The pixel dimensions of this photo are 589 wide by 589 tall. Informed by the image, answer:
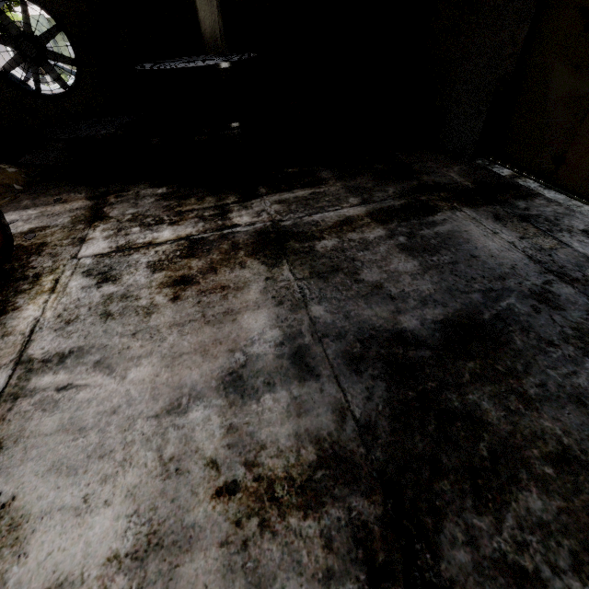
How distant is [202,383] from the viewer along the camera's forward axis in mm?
2531

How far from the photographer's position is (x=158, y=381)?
8.44ft

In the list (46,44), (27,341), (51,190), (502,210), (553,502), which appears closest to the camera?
(553,502)

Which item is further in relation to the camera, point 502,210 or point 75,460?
point 502,210

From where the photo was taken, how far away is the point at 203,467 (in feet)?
6.72

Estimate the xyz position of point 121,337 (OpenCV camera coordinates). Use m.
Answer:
(-1.75, 0.43, 2.97)

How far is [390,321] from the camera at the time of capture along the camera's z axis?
2.89 m

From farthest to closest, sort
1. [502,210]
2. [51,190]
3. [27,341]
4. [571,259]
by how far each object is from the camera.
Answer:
[51,190] → [502,210] → [571,259] → [27,341]

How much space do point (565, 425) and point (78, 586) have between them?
3.25m

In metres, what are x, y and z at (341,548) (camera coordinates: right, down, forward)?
(0.27, 1.46, 1.69)

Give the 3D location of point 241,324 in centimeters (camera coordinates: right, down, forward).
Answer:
(-54, 30, 299)

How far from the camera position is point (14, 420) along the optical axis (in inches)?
94.4

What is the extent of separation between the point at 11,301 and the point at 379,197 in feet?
17.0

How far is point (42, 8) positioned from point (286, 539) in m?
11.6

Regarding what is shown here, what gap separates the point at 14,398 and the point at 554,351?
15.4 feet

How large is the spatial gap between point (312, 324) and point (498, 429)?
1.66 m

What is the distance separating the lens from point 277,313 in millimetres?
3070

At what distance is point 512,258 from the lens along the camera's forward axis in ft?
11.4

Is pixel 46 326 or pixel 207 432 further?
pixel 46 326

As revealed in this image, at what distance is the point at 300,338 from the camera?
111 inches

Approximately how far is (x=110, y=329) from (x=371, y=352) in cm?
263

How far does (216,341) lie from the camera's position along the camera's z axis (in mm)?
2850
